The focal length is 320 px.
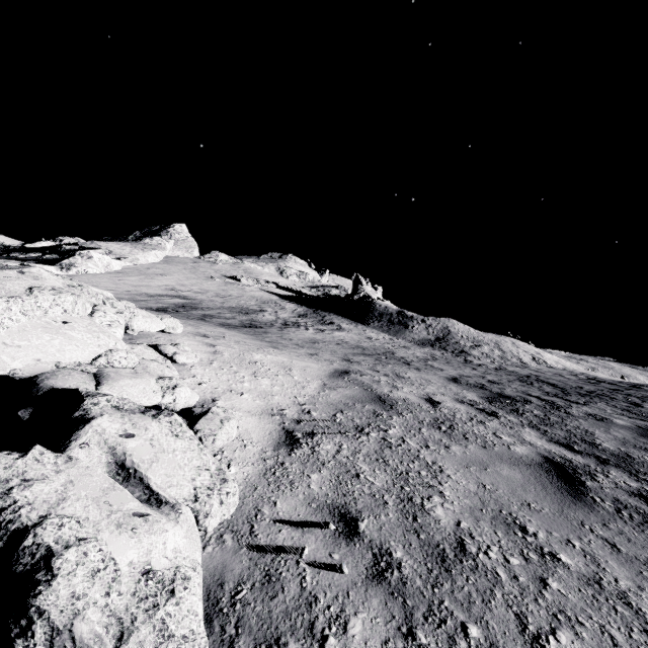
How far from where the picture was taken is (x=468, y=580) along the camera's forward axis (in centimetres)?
204

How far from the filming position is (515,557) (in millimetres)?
2293

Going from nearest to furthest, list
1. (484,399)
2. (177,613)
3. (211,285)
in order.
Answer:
(177,613) → (484,399) → (211,285)

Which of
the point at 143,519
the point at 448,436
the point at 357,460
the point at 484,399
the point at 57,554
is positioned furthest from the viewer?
the point at 484,399

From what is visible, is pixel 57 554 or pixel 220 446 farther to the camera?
pixel 220 446

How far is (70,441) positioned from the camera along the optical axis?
6.33ft

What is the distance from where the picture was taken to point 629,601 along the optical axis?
204 centimetres

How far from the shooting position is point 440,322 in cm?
2961

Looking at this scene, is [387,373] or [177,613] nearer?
[177,613]

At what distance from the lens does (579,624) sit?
1.84m

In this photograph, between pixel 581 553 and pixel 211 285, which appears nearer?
pixel 581 553

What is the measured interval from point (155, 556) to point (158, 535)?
10cm

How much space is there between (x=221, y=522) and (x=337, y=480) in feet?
3.58

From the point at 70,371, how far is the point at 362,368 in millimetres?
6380

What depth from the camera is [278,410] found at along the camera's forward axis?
4250mm

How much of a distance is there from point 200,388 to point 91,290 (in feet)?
5.82

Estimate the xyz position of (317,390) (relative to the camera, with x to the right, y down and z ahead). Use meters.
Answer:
(-0.11, 1.13, 5.51)

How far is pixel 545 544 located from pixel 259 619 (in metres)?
2.18

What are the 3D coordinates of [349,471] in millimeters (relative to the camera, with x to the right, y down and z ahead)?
(249, 1424, 3131)

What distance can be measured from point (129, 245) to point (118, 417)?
42.0 meters

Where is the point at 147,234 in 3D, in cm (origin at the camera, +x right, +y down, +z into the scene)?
(-2773, -1406, 5084)

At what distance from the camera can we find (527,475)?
351 centimetres

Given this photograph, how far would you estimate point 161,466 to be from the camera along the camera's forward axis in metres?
2.04
